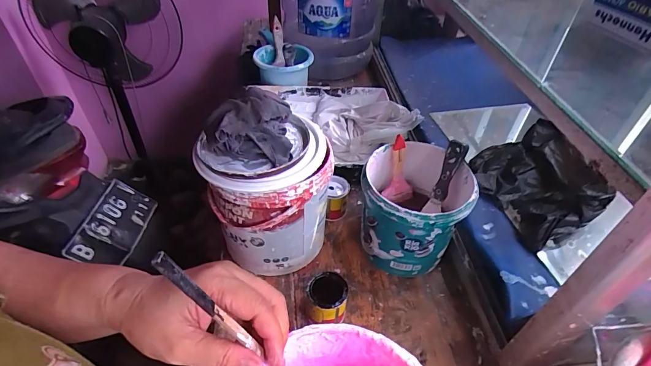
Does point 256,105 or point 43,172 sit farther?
point 43,172

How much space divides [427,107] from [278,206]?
57.7 cm

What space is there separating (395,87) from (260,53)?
352 mm

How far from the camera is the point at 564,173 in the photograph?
65.6 centimetres

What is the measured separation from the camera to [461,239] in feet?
1.928

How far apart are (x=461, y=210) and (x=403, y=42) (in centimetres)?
80.9

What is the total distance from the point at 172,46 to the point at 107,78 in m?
0.235

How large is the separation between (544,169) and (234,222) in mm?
563

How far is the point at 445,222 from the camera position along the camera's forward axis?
497 mm

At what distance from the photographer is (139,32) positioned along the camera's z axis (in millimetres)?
1164

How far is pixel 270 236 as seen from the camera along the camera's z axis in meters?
0.521

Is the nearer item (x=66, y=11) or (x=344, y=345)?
(x=344, y=345)

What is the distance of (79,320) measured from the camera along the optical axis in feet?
0.938

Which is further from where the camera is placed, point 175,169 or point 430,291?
point 175,169

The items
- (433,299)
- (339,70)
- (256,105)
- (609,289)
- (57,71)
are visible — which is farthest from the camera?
(57,71)

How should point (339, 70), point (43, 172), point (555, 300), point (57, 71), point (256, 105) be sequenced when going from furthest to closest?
point (57, 71), point (339, 70), point (43, 172), point (256, 105), point (555, 300)

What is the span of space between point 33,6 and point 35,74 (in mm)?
238

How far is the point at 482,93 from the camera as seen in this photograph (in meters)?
0.905

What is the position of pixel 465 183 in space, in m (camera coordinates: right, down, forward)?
(0.216, 0.000, 0.562)

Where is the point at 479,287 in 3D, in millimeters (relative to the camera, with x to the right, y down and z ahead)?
(232, 158, 550)

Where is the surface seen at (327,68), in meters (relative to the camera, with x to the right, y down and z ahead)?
(0.006, -0.318, 1.015)

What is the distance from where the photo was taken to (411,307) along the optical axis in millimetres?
558

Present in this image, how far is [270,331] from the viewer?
0.264 meters
